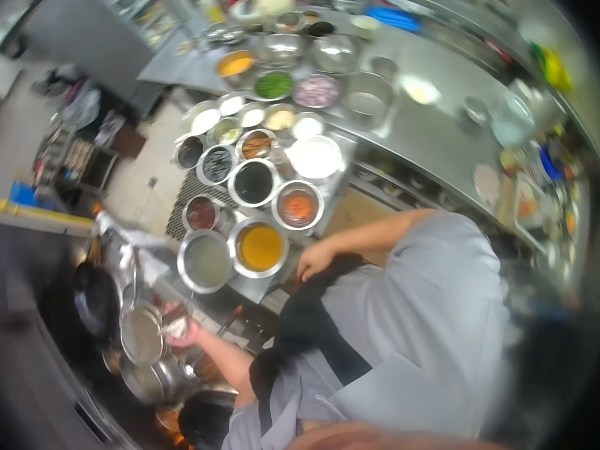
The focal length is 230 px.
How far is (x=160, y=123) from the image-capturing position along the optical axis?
1.739 meters

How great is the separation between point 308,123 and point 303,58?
325mm

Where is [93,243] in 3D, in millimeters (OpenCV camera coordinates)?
(-1156, 121, 911)

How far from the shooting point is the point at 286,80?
745 mm

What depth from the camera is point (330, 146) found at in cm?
69.4

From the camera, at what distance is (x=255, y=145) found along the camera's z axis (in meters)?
0.813

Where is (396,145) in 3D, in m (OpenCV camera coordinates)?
(0.355, -0.280, 0.749)

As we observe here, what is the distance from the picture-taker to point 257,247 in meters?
1.013

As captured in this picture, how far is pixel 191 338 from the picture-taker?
22.75 inches

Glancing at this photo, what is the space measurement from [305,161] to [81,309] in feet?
4.871

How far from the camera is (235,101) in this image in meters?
0.815

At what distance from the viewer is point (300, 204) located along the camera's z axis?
2.389ft

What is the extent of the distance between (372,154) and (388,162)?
0.085 meters

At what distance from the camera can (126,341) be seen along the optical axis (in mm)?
667

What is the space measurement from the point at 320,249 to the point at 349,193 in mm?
1301

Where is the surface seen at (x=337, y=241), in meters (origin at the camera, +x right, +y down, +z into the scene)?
(0.091, 0.039, 0.547)

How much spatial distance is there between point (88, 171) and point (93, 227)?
987 millimetres

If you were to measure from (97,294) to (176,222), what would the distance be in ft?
3.031
